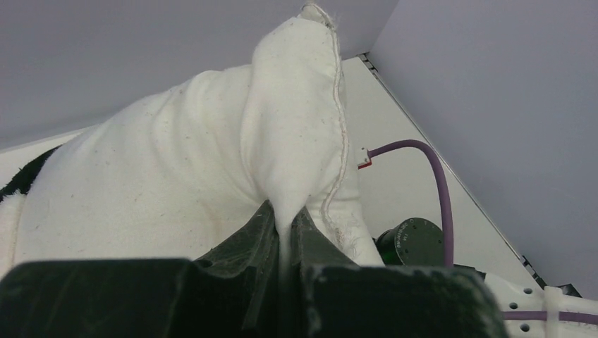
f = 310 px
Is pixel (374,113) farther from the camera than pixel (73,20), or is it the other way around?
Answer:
pixel (374,113)
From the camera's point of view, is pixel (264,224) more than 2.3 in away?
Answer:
Yep.
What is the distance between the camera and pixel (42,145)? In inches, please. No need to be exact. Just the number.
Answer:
21
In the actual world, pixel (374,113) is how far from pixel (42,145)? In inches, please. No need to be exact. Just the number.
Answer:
27
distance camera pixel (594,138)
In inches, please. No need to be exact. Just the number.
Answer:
20
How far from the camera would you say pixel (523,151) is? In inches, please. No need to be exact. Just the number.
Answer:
24
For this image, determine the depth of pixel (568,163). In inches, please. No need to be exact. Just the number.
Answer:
22
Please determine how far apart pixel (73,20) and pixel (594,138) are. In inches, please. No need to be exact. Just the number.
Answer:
33
